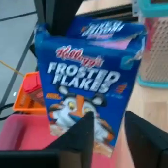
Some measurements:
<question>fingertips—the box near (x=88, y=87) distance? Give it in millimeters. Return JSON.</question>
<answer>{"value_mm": 26}</answer>
